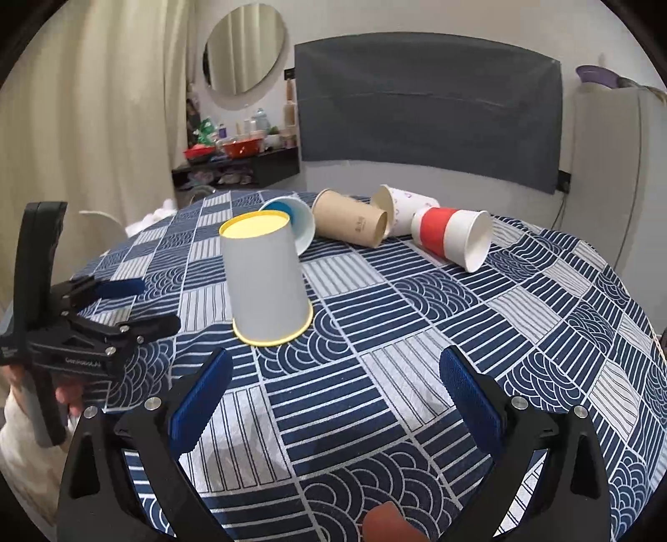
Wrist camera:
Prompt: Estimate how far from the lens the spot at pixel column 381, row 227 is. Reply in plain English.
Response: 31.7 cm or so.

Prompt: So which is further, the spot at pixel column 220, row 153 or the spot at pixel column 467, row 325? Reply in plain English.
Response: I'd go with the spot at pixel column 220, row 153.

Prompt: Between the spot at pixel column 497, row 276 and the spot at pixel column 381, row 227, how far is it? Reply in plain English.
Response: They're about 16.1 cm apart.

Prompt: Check: the spot at pixel column 323, row 323 nearer than 40 cm to camera? Return a boolean.
Response: True

